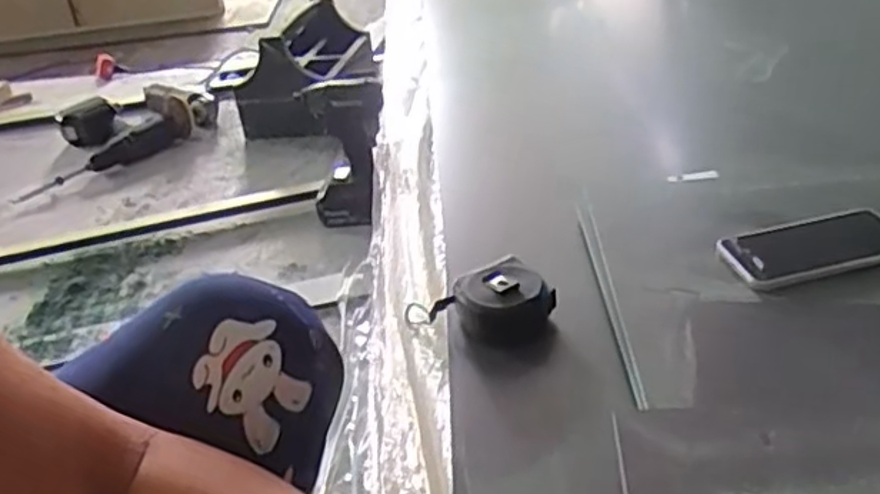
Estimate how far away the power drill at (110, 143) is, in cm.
158.8
